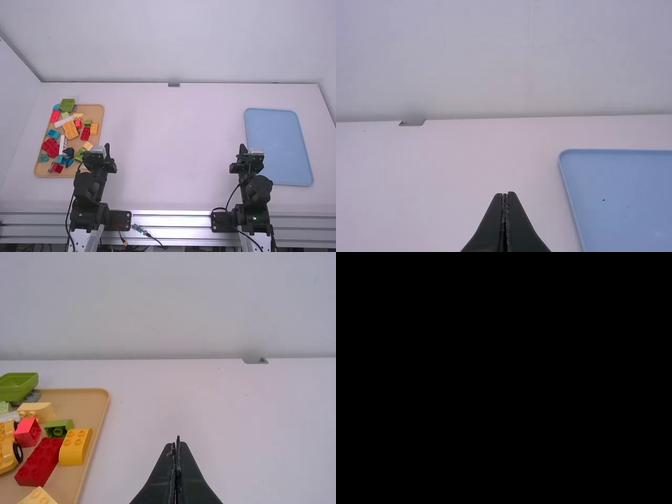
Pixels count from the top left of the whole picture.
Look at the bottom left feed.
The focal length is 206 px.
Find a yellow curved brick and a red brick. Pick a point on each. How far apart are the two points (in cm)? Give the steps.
Yellow curved brick: pixel (75, 447), depth ≈ 28.8 cm
Red brick: pixel (40, 461), depth ≈ 27.1 cm
Difference across the image ≈ 4.1 cm
Depth difference = 28.8 - 27.1 = 1.7 cm
Distance = √(difference across the image² + depth difference²) = √(4.1² + 1.7²) = 4.4 cm
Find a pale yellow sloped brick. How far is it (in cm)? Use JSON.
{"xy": [38, 410], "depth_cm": 34.3}
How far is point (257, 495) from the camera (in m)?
0.256
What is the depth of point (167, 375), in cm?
48.5
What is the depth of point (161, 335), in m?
0.557
